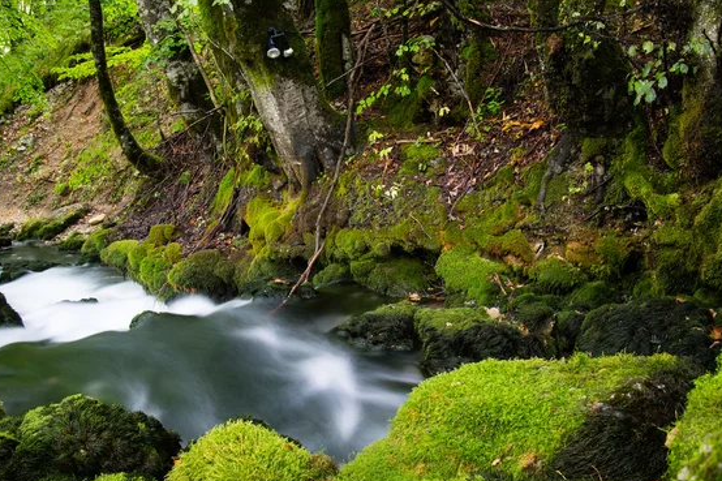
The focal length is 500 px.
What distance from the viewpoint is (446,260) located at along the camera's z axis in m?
6.20

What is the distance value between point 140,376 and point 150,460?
261 centimetres

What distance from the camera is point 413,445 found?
2630 millimetres

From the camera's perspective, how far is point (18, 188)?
18.4 metres

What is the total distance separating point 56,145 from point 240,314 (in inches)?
645

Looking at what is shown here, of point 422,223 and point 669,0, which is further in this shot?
point 422,223

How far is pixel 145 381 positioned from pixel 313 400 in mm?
1846

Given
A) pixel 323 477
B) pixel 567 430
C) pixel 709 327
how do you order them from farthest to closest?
pixel 709 327
pixel 323 477
pixel 567 430

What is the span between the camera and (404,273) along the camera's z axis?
6.66 metres

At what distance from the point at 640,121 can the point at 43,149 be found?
20.8 metres

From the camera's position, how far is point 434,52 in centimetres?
756

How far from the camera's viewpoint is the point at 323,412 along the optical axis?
4832mm

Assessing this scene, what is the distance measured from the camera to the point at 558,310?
191 inches

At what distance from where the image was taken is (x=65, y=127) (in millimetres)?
19744

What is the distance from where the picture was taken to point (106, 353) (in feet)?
19.6

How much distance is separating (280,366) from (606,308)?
11.2 feet

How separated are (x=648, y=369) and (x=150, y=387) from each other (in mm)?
4608

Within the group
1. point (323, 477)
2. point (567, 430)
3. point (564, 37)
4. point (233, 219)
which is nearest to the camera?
point (567, 430)

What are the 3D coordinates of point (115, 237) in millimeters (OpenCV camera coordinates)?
(-5970, -64, 12195)

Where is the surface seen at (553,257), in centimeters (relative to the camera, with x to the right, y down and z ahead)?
(201, 18, 532)

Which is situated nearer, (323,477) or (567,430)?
(567,430)

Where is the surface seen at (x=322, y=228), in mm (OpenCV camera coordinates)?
(-589, -179, 7692)
